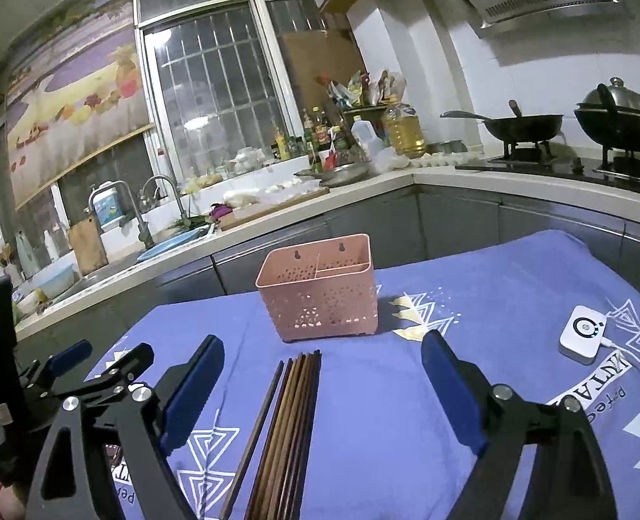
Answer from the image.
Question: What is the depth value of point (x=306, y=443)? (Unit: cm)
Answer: Maybe 24.8 cm.

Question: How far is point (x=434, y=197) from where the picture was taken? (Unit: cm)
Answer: Roughly 89.5 cm from the viewpoint.

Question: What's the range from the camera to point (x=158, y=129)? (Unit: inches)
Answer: The camera is 44.9 in from point (x=158, y=129).

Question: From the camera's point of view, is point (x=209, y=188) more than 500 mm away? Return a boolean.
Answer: True

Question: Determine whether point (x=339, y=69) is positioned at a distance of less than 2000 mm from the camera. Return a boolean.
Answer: True

